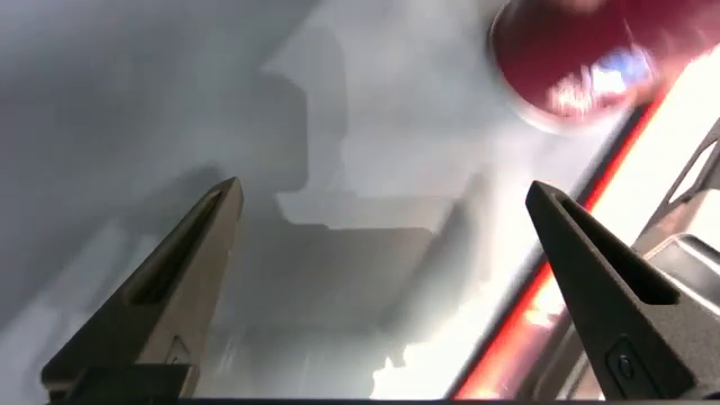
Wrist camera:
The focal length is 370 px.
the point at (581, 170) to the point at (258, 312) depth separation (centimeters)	2
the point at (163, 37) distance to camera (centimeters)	15
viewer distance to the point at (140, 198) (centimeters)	14
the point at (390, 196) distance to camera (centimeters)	15
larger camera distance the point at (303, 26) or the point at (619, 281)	point at (303, 26)
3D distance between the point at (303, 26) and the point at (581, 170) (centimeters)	13
